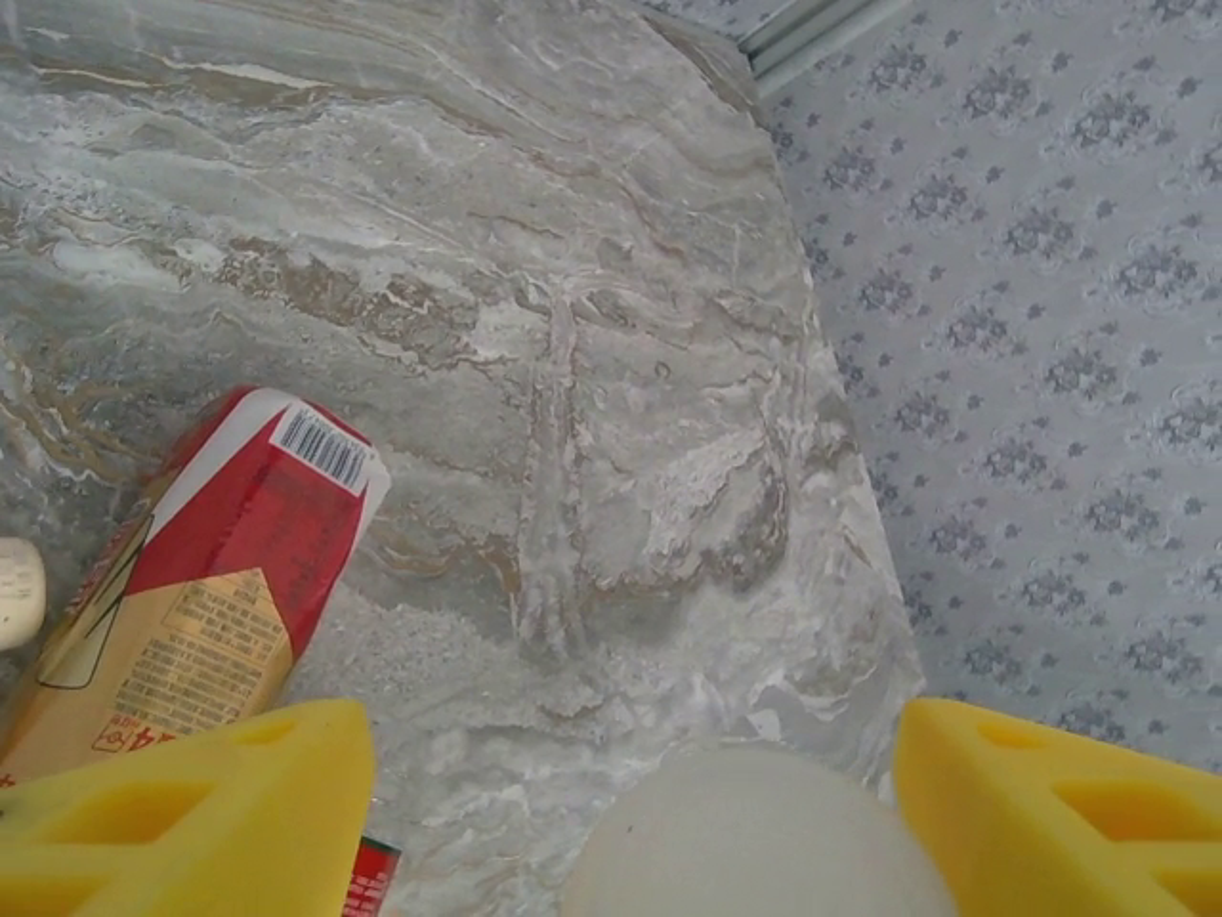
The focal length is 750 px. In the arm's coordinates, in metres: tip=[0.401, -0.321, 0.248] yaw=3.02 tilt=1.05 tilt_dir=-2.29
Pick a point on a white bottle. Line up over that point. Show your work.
White bottle: pixel (23, 581)
Where the gripper would land: (152, 735)
Offset right in the picture ≈ -0.048 m
Offset up in the picture ≈ 0.040 m
Picture right, in the arm's axes = (cos(yaw), sin(yaw)) = (cos(3.02), sin(3.02)) = (-0.993, 0.121)
Picture up, in the arm's axes = (-sin(yaw), cos(yaw)) = (-0.121, -0.993)
Move = offset right × picture right + offset up × picture up = -0.048 × (-0.993, 0.121) + 0.040 × (-0.121, -0.993) = (0.043, -0.046) m
New position = tip + move = (0.401, -0.321) + (0.043, -0.046) = (0.444, -0.367) m
Distance to move = √(0.043² + (-0.046)²) = 0.063 m
Lined up to begin with (within 0.02 m)? 0.063 ≥ 0.02, so no
